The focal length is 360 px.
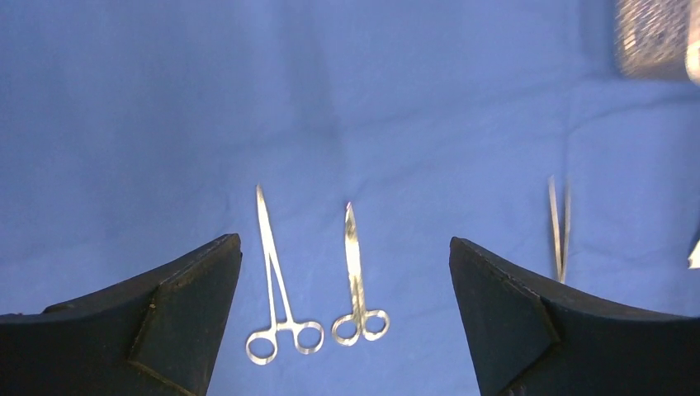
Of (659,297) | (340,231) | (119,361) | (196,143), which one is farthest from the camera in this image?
(659,297)

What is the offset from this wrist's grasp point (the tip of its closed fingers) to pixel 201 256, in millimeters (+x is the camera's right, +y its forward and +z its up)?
(-46, -34, -1)

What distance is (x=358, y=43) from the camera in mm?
272

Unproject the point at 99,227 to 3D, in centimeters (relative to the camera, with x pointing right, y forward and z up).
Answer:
(-19.0, 26.8, -2.0)

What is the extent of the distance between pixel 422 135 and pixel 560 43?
0.144 meters

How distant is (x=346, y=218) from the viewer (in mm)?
302

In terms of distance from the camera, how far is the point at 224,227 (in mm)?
286

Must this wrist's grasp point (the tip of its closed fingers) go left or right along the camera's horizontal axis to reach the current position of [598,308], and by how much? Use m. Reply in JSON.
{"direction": "right", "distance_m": 0.054}

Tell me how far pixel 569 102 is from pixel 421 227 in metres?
0.174

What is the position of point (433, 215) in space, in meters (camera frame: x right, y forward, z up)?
(0.075, 0.318, -0.014)

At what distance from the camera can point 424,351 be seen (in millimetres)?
352

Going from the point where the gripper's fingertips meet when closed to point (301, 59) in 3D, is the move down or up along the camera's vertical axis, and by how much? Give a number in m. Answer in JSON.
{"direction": "up", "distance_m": 0.123}

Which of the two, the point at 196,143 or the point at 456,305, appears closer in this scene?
the point at 196,143

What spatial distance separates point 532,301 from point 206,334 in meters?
0.097

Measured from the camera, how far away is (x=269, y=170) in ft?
0.925

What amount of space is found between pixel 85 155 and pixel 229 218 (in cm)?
11.0

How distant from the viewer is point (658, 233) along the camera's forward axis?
0.373 meters

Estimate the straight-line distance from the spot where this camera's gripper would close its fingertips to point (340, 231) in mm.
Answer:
156

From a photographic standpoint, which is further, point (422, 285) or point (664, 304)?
point (664, 304)

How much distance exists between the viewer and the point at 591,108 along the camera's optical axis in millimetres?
322

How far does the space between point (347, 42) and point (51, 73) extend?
20.6cm

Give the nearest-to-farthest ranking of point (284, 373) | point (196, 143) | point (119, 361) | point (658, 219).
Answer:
1. point (119, 361)
2. point (196, 143)
3. point (284, 373)
4. point (658, 219)

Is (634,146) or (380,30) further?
(634,146)

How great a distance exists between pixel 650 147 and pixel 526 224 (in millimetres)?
146

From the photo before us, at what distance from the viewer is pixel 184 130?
0.864 ft

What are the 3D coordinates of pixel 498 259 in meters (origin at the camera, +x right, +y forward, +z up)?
(0.049, 0.116, -0.019)

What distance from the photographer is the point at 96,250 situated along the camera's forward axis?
27.2 centimetres
